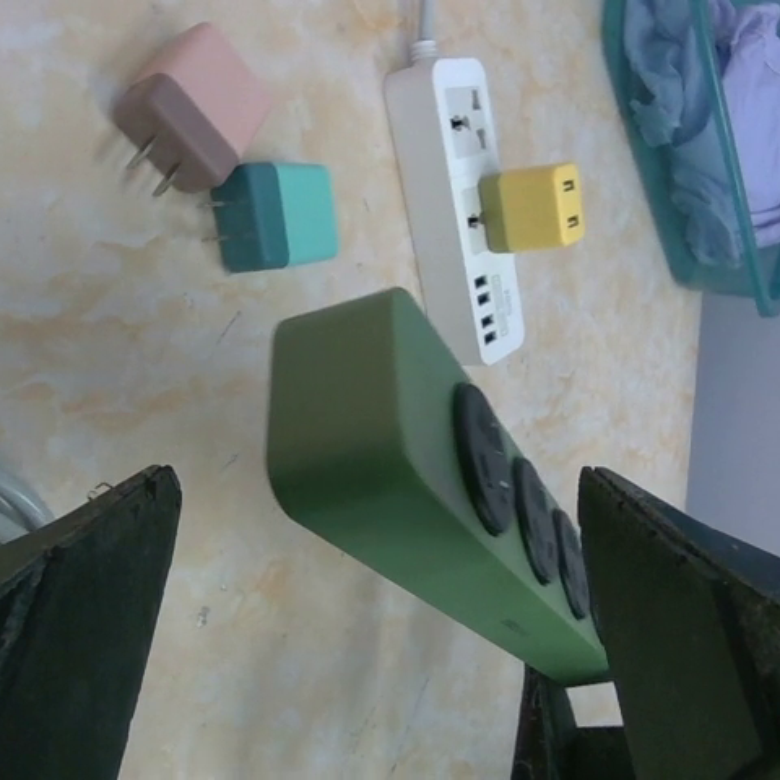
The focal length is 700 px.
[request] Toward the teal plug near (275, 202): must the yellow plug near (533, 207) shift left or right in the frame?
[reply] left
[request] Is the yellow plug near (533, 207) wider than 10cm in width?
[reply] no
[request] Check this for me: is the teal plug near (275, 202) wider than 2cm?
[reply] yes
